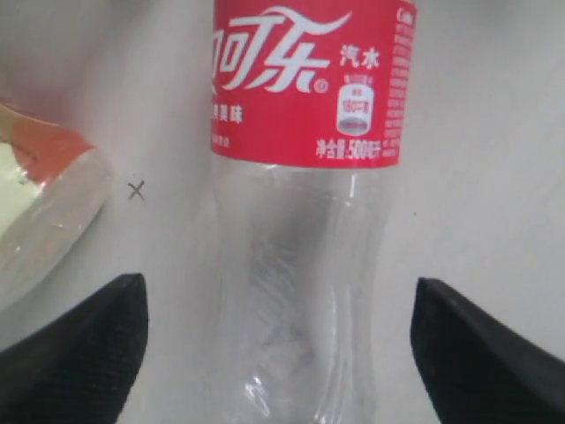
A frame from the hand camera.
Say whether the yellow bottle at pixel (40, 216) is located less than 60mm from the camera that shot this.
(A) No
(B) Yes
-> (A)
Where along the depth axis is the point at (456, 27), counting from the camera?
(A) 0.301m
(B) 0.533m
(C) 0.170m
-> (C)
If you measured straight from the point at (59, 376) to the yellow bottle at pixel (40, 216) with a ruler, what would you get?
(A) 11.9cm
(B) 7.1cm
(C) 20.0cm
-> (B)
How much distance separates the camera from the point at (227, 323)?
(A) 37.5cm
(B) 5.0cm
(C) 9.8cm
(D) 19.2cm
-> (D)
